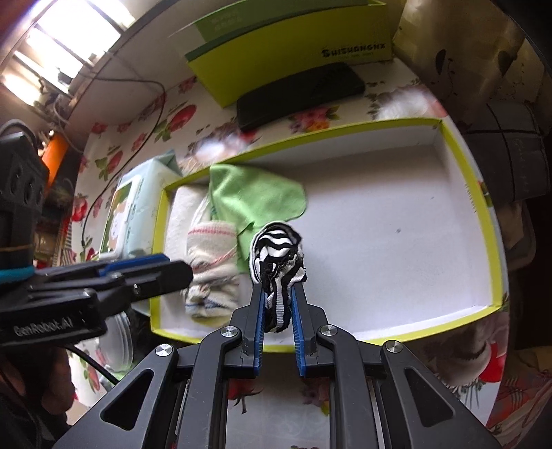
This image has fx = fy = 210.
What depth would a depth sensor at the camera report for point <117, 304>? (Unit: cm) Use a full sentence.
Point <117, 304> appears at a camera distance of 7.8 cm.
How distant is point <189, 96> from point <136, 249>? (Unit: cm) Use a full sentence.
From point <136, 249> to point <189, 96> it is 34.7 cm.
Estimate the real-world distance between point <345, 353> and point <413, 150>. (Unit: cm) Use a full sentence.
From point <345, 353> to point <413, 150> it is 17.5 cm.
